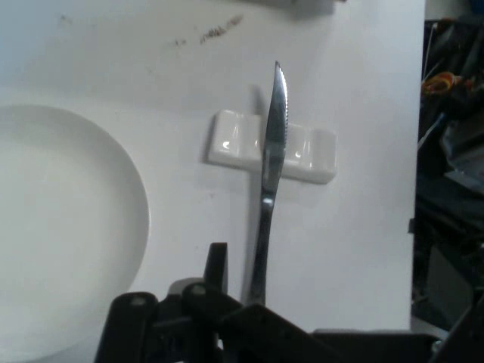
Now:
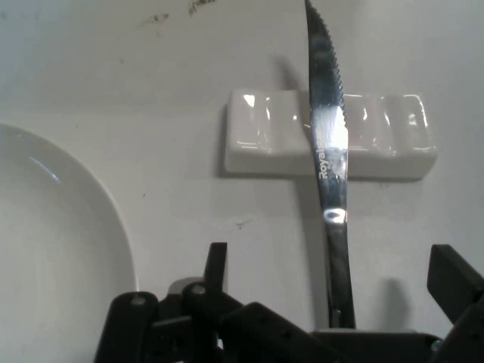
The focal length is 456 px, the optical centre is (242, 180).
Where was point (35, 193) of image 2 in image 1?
[88, 157]
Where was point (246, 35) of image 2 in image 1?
[237, 66]
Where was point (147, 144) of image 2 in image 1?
[161, 134]
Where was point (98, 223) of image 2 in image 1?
[127, 183]
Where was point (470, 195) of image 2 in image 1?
[354, 199]
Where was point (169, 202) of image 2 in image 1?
[170, 174]
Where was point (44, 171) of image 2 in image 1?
[97, 145]
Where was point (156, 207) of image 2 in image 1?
[161, 176]
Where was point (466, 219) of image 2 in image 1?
[348, 213]
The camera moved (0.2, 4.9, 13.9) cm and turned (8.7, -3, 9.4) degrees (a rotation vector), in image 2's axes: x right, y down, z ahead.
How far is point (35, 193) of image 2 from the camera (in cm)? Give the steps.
Same point in image 1: (88, 157)
Lens distortion: small
With the camera's turn undone = (88, 157) rotated by (-8.7, 3, -9.4) degrees = (117, 249)
Disparity in x = 117 − 35 = 82 px
Pixels from centre = 117 − 242 = -125 px
Depth = (focal length × move right − pixels from centre × move ahead) ÷ disparity = (456 × 0.2 − (-125) × 13.9) ÷ 82 = (91.2 − (-1737.5)) ÷ 82 = 1828.7 ÷ 82 = 22.3 cm
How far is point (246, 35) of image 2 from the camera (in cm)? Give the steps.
Same point in image 1: (237, 66)
Lens distortion: small
With the camera's turn undone = (237, 66) rotated by (-8.7, 3, -9.4) degrees = (248, 137)
Disparity in y = 137 − 35 = 102 px
Pixels from centre = 137 − 180 = -43 px
Depth = (focal length × move down − pixels from centre × move ahead) ÷ disparity = (456 × 4.9 − (-43) × 13.9) ÷ 102 = (2234.4 − (-597.7)) ÷ 102 = 2832.1 ÷ 102 = 27.8 cm
